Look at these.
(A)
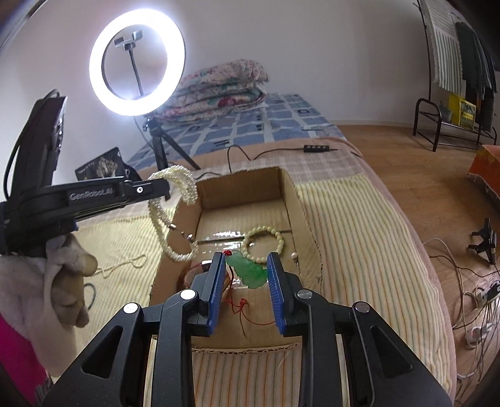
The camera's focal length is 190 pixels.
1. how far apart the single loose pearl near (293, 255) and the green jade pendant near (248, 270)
6 inches
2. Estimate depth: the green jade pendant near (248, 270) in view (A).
5 inches
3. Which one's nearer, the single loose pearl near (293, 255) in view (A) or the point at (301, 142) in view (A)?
the single loose pearl near (293, 255) in view (A)
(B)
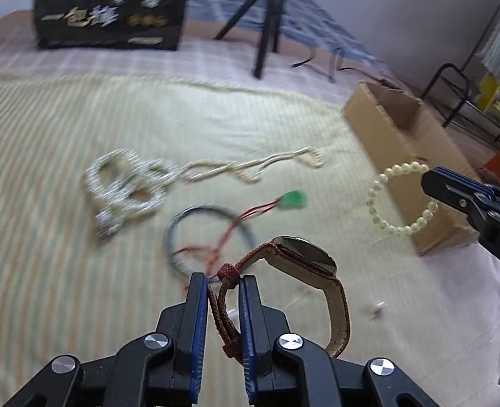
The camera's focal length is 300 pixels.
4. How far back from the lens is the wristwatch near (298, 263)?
5 inches
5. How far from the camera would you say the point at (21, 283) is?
6 inches
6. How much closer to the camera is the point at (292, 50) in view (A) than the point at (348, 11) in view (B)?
17 inches
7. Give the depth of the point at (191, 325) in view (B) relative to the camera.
3 inches
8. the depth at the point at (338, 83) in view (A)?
47 inches
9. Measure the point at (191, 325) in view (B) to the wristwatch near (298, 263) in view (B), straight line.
2 inches
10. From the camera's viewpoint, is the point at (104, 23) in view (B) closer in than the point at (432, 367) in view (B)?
no
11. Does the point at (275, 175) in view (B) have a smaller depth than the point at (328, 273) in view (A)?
no
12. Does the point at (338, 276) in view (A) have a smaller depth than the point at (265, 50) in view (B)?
yes
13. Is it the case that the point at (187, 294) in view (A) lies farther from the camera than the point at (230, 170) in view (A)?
no
